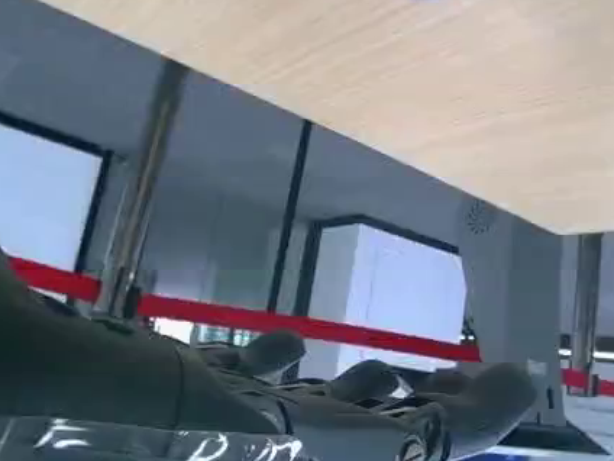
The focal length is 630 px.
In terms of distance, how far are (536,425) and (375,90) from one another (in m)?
1.128

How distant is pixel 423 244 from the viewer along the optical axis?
11.343 ft

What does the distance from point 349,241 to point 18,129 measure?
159.5 cm

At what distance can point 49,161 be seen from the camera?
100.90 inches

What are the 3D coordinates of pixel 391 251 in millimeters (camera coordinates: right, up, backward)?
(465, -113, -3353)

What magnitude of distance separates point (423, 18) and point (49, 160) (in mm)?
2491

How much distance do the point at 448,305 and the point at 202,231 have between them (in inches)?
56.50

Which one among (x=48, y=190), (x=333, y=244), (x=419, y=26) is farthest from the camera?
(x=333, y=244)

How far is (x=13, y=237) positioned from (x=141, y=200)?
147.5 centimetres

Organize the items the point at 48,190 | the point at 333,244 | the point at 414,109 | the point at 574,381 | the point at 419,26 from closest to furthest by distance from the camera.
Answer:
the point at 419,26
the point at 414,109
the point at 574,381
the point at 48,190
the point at 333,244

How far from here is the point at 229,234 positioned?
3.396 meters

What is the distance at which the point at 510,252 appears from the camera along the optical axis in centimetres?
141.8

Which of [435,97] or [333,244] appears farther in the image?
[333,244]

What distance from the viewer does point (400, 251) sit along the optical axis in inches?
133.21

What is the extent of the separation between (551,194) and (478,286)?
0.947 m

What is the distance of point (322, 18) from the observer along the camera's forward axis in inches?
12.90

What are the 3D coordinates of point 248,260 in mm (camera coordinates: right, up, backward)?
(-306, -161, -3485)

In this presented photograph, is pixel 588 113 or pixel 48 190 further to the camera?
pixel 48 190

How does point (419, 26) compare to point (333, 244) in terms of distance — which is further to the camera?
point (333, 244)

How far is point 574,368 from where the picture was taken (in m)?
1.779

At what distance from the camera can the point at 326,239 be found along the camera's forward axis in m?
3.455

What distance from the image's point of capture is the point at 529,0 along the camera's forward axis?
0.278 meters

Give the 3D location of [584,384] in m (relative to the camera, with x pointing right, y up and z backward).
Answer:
(0.809, -0.451, -1.741)
